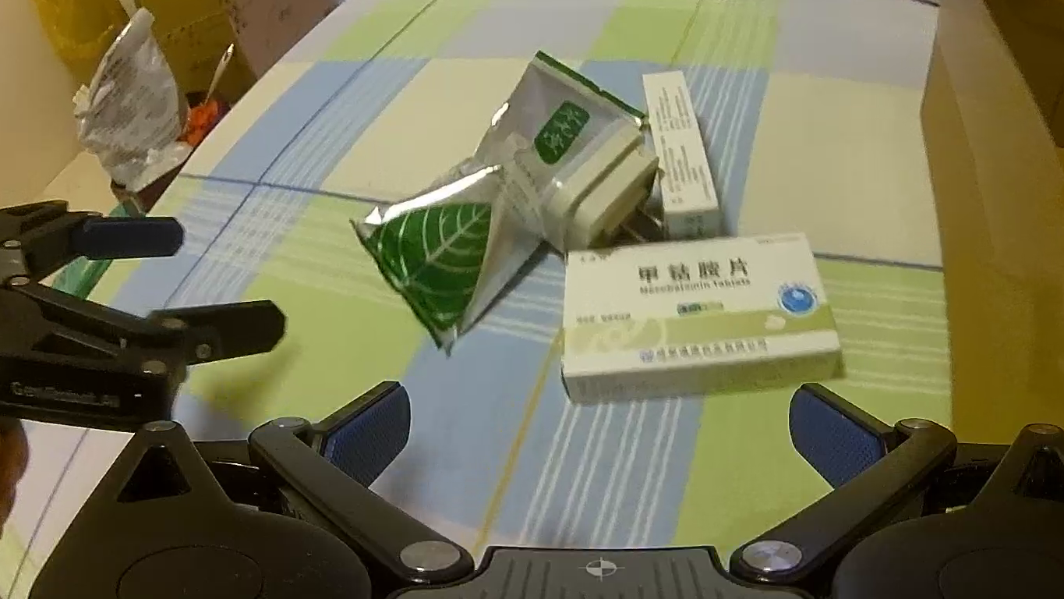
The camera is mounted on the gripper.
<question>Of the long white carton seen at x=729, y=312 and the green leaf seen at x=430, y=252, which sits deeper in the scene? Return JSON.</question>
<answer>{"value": "green leaf"}</answer>
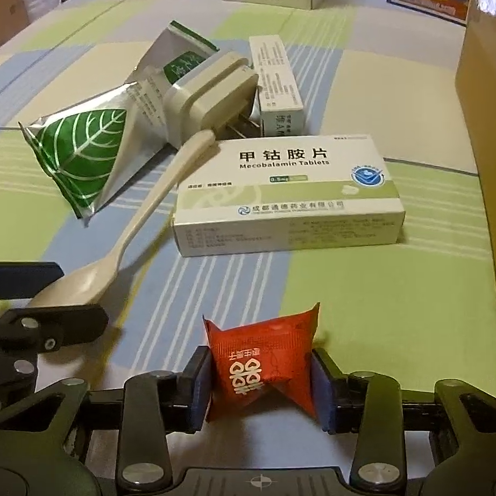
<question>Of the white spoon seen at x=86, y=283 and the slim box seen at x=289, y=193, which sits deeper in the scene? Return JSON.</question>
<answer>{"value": "slim box"}</answer>
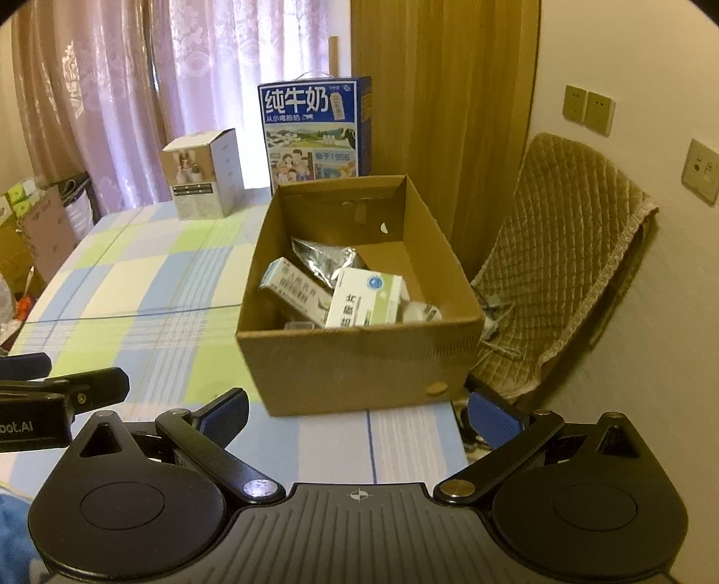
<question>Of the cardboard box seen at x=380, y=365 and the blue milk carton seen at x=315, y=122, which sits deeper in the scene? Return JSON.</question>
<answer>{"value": "blue milk carton"}</answer>
